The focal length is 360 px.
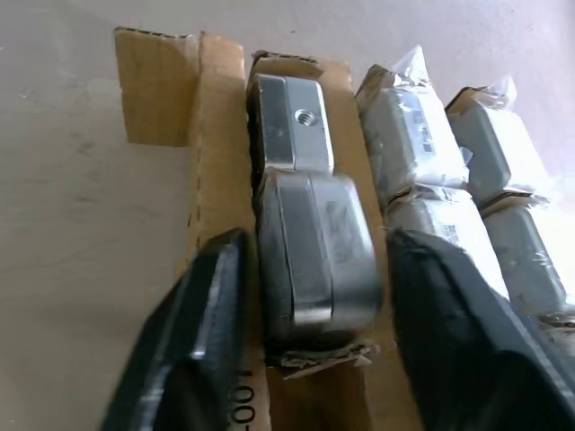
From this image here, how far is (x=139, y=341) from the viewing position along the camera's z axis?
0.064 metres

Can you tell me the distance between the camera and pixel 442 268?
0.074m

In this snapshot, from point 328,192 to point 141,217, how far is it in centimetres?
7.0

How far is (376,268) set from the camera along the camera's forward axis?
0.296 ft

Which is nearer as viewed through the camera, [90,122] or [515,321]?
[515,321]

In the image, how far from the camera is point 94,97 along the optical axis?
0.464 ft

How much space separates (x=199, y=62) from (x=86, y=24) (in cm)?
7.4

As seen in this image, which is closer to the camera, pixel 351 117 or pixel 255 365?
pixel 255 365

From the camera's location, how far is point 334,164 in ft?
0.404

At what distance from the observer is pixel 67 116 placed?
0.135m

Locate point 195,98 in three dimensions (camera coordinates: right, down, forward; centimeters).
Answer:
(-3.1, -4.2, 12.6)

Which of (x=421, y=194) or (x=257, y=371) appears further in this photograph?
(x=421, y=194)

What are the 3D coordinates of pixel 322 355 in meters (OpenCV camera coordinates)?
(0.010, 0.035, 0.089)

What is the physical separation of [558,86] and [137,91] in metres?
0.280

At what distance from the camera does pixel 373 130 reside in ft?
0.436

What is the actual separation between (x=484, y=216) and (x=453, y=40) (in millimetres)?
157

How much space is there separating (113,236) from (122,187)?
0.020m

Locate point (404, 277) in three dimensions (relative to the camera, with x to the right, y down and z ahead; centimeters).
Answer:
(3.0, 1.5, 8.7)

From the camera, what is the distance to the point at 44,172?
12.3 centimetres

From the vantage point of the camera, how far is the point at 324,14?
0.206m

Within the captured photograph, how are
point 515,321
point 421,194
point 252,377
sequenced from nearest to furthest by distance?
1. point 515,321
2. point 252,377
3. point 421,194

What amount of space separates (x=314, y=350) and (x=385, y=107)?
9.0 cm

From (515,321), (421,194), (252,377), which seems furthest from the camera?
(421,194)
